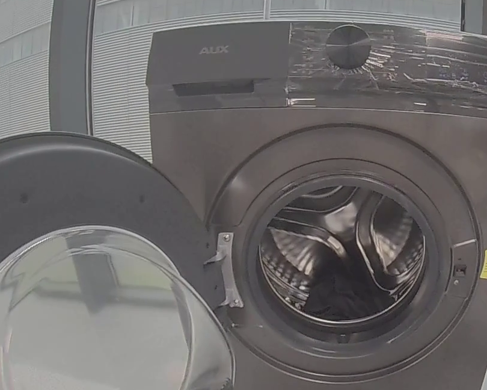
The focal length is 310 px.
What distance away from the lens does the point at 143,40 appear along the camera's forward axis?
1179 millimetres

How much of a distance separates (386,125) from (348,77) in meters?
0.083

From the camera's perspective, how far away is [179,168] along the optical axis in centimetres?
49.7

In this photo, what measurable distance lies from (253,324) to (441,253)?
0.342 meters

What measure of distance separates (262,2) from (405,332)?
1.100 metres

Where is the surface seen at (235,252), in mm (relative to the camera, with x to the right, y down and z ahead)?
(-14, 89, 505)

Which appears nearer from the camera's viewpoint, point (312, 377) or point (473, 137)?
point (473, 137)

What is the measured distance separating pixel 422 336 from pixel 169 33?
63.7 centimetres

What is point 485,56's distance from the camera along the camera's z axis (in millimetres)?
329

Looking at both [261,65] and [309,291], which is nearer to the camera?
[261,65]

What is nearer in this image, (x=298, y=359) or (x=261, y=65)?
(x=261, y=65)

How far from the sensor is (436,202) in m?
0.401

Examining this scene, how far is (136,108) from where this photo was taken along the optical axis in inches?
48.42

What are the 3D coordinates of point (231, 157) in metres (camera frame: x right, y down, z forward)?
(-0.018, -0.054, 0.469)

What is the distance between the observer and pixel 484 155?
35.5cm

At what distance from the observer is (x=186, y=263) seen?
426 millimetres

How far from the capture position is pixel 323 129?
42.7cm
